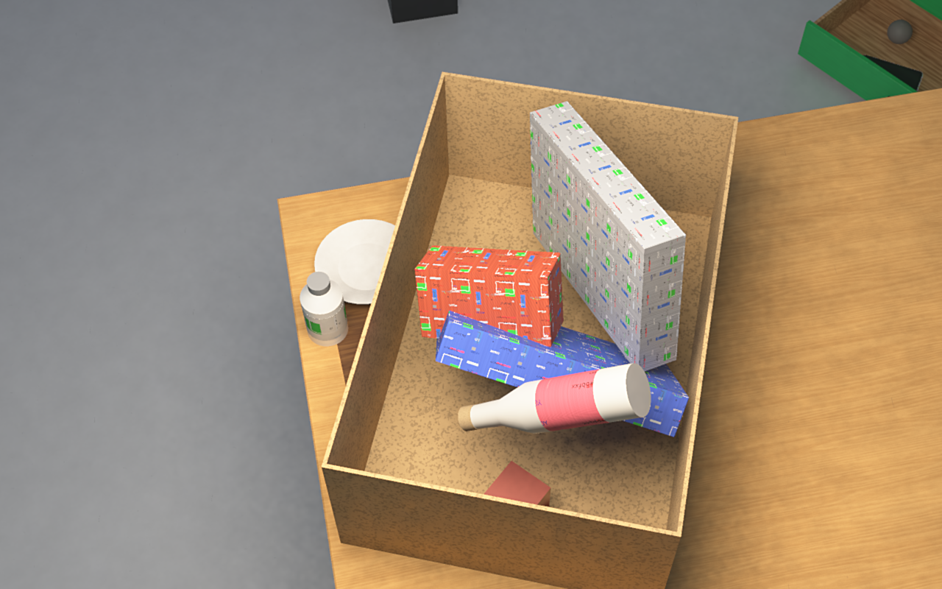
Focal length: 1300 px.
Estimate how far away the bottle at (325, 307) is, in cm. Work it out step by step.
Physical size: about 5.4 cm
Edges: (303, 312), (343, 304)
Size in the image = sqrt((343 - 303)^2 + (312 - 304)^2) = 41 px
Depth = focal length * physical size / size in the image = 1300 * 5.4 / 41 = 171.2 cm
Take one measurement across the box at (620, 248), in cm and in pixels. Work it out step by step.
Physical size: about 31.8 cm
Edges: (530, 129), (678, 325)
Size in the image = sqrt((678 - 530)^2 + (325 - 129)^2) = 246 px
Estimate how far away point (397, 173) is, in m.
2.90
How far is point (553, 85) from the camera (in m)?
3.03
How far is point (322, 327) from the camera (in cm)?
174.0
